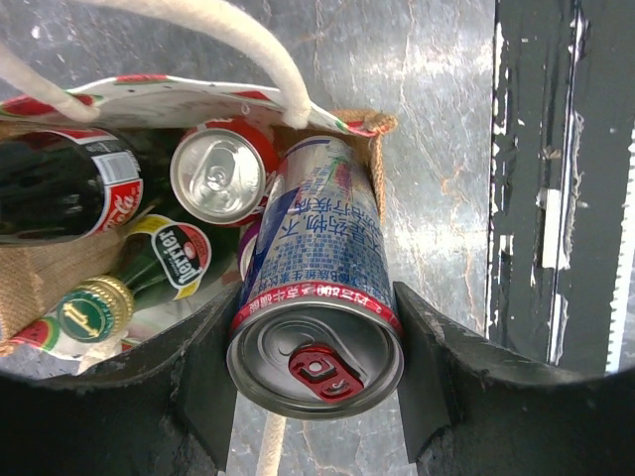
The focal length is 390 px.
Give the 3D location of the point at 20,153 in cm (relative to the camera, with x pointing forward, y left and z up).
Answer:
(16.5, 13.1, 3.6)

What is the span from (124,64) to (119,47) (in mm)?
14

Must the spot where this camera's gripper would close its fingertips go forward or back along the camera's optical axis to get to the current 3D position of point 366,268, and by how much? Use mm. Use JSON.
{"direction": "back", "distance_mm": 34}

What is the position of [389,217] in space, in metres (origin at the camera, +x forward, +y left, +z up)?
(0.339, -0.057, 0.017)

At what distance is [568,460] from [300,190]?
121mm

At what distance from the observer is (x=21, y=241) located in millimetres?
164

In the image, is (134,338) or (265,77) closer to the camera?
(134,338)

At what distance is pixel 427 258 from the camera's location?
0.347 metres

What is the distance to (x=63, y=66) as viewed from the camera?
1.024 ft

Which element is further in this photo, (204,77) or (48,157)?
(204,77)

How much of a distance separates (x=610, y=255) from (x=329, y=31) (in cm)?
30.8

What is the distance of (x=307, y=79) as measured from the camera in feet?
1.022

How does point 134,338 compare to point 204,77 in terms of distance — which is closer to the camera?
point 134,338

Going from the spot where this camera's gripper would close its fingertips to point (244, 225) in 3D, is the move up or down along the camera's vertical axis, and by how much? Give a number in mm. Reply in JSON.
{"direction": "up", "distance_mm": 26}

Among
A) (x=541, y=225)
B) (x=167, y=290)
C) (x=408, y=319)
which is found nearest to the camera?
(x=408, y=319)

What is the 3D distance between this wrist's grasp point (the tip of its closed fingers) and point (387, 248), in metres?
0.205

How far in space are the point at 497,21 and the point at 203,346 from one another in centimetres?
32.7

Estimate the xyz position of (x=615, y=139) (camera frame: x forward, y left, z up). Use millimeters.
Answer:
(314, -239, 80)

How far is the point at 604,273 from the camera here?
13.50 inches

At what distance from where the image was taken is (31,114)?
18.0 centimetres

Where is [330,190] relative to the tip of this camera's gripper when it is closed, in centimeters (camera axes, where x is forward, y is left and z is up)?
(0.0, -0.5, 3.7)

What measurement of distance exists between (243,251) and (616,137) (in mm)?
312

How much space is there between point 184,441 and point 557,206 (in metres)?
0.349

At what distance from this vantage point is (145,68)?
0.311 m

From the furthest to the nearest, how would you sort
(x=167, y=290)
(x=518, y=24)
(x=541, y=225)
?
(x=541, y=225) > (x=518, y=24) > (x=167, y=290)

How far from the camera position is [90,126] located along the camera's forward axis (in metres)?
0.211

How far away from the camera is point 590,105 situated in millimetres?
308
